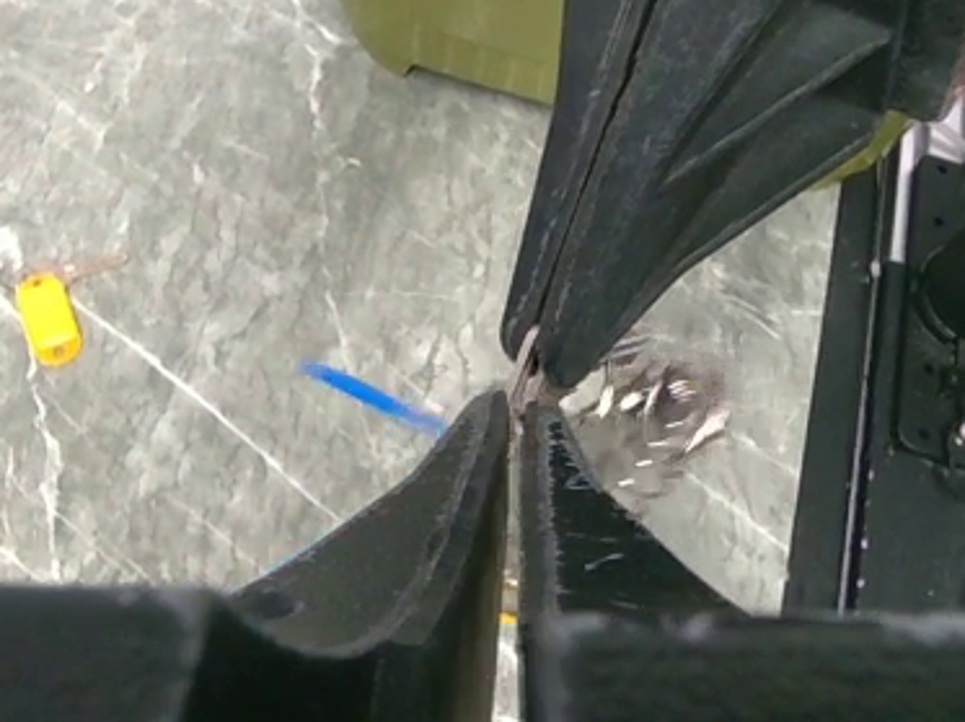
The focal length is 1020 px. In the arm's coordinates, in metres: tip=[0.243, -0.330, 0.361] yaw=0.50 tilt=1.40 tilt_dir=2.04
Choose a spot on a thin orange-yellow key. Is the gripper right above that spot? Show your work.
Thin orange-yellow key: at (45, 298)
Going straight down, the gripper lands at: (423, 717)
Gap right in the image ≈ -0.202 m
Gap up in the image ≈ 0.185 m
Image right, in the arm's axes = (cos(yaw), sin(yaw)) = (cos(0.50), sin(0.50)) = (0.878, 0.479)
Image up, in the arm's axes = (-sin(yaw), cos(yaw)) = (-0.479, 0.878)
Move = gap right * image right + gap up * image up = -0.202 * (0.878, 0.479) + 0.185 * (-0.479, 0.878) = (-0.266, 0.066) m
Goal = tip + move = (0.243, -0.330) + (-0.266, 0.066) = (-0.023, -0.264) m
Distance to move = sqrt((-0.266)^2 + 0.066^2) = 0.274 m
Lined up (within 0.02 m)? 0.274 >= 0.02, so no
